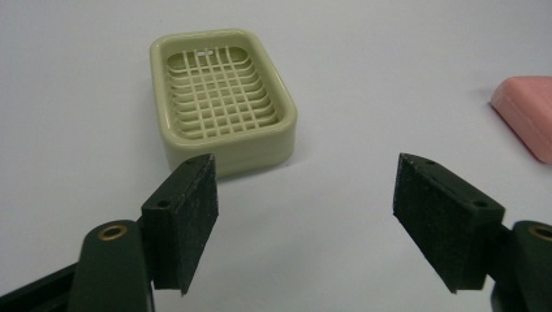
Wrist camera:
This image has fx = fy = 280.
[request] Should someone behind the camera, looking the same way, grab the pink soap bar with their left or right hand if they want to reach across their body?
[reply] left
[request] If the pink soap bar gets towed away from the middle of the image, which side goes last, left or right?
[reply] left
